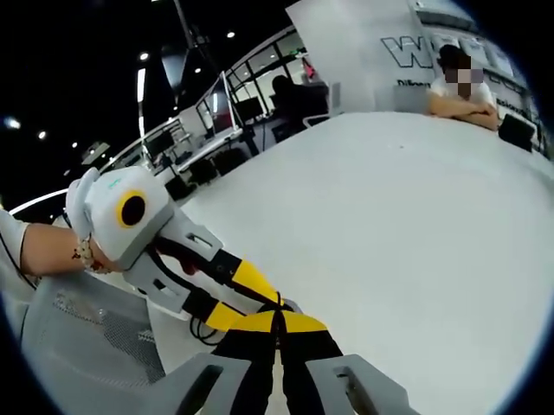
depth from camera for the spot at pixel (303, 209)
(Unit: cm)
27.6 cm.
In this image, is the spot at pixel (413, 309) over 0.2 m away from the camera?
No.
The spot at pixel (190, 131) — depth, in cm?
413.0 cm.
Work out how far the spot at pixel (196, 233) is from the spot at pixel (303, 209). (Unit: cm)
16.8 cm.
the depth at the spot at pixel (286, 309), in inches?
5.5 in.
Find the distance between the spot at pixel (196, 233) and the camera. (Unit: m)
0.151 m.
